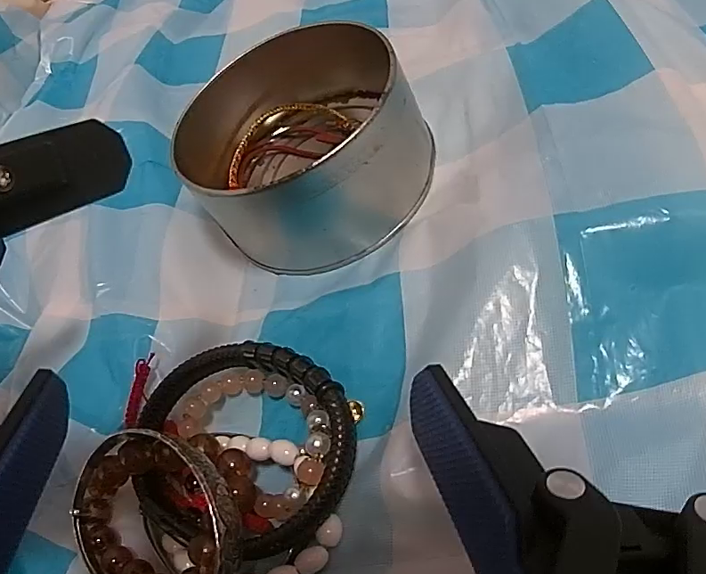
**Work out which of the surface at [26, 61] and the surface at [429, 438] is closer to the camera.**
the surface at [429, 438]

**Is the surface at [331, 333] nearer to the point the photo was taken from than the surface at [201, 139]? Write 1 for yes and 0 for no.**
1

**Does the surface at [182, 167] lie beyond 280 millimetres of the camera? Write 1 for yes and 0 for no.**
0

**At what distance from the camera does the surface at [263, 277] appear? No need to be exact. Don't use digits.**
two hundred twenty-two millimetres

